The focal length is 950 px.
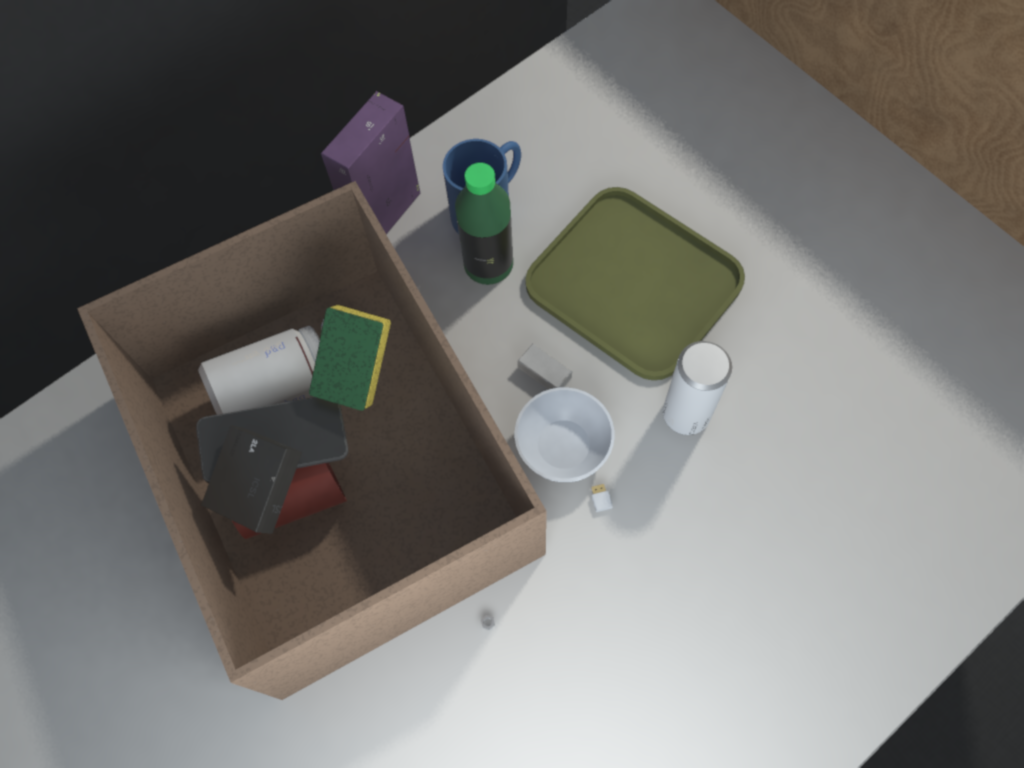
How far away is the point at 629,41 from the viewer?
4.115ft

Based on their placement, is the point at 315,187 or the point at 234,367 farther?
the point at 315,187

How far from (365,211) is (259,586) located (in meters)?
0.402

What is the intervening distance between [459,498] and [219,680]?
30.1cm

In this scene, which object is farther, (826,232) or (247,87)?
(247,87)

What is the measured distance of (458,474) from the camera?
1022 mm

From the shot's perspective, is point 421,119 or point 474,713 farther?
point 421,119

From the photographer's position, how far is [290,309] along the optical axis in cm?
109.9

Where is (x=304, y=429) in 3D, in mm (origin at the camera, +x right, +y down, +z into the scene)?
(-207, 45, 942)

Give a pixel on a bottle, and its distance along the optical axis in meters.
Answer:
(484, 226), 1.002 meters

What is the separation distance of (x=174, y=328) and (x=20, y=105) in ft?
1.027

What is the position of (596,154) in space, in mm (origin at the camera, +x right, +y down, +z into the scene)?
(106, -287, 1185)

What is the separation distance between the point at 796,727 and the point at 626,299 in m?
0.489

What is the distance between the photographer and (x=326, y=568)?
986 mm

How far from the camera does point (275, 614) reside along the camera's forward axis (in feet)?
3.178

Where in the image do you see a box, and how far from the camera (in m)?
(376, 159), 1.029 m

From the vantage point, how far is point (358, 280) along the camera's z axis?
112.0 centimetres

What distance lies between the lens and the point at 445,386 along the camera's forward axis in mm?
1036

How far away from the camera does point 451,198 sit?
3.543ft
